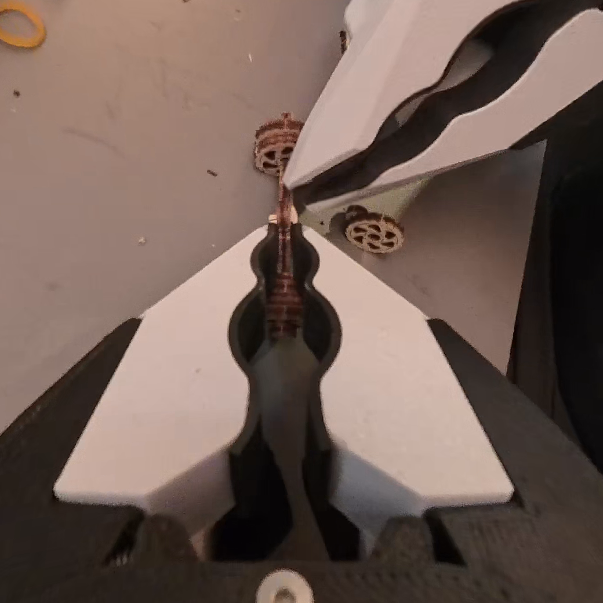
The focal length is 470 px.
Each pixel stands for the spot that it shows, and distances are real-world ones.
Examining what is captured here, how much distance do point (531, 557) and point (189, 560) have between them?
0.04 m

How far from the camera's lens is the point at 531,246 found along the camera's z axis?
0.27 meters

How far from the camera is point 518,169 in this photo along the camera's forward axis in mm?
273

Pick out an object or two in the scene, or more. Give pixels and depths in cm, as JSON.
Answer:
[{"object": "ribbed spool", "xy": [284, 299], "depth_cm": 13.4}]

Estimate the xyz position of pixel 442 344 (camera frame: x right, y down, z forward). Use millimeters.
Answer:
(27, 8, 90)

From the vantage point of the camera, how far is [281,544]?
0.14 meters

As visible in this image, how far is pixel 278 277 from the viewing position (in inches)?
5.25

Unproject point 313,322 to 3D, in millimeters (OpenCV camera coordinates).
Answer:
(3, 4, 103)

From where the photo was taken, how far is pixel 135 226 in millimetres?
130

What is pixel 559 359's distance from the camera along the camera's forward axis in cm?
26.7

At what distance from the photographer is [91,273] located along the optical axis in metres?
0.12

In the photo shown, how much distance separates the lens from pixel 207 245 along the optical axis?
14.3cm
